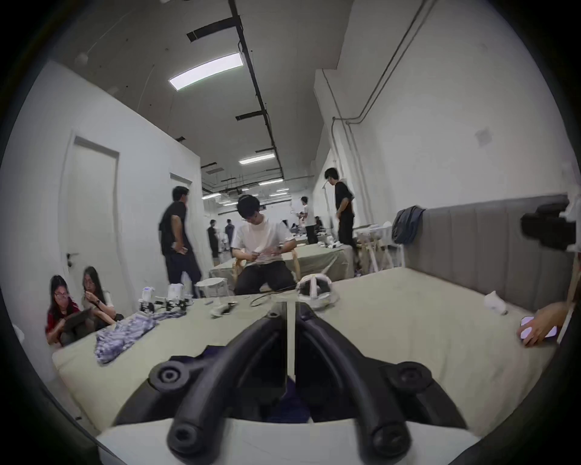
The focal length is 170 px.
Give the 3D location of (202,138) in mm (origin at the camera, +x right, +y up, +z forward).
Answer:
(-3482, 3750, 5601)

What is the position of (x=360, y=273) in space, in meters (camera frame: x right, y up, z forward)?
(0.980, -0.568, 2.255)

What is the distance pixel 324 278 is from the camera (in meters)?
0.952

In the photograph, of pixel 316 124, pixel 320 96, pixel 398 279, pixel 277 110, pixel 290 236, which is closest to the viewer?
pixel 398 279

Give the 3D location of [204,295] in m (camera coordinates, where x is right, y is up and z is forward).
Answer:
(-0.957, -0.686, 1.680)

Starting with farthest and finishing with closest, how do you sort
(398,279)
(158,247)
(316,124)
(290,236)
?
(316,124) → (158,247) → (290,236) → (398,279)

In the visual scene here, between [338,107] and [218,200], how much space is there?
664.8cm

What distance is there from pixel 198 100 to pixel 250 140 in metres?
3.111

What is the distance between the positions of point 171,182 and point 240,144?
4940 millimetres

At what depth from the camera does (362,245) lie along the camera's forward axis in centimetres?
249.4

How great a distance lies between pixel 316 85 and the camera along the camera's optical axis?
4033 millimetres

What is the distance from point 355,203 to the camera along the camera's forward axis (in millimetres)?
3747

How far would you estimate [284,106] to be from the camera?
194.78 inches

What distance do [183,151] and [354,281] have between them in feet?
13.128

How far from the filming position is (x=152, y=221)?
207.5 centimetres

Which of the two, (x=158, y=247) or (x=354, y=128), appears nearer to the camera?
(x=158, y=247)

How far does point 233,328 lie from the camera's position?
0.670 m

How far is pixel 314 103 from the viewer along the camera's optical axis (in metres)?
4.915

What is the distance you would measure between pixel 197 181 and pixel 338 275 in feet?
12.033

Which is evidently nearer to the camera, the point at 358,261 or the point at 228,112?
the point at 358,261

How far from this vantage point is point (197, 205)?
356.2 centimetres

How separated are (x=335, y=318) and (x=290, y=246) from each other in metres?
0.931

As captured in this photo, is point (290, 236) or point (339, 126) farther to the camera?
point (339, 126)
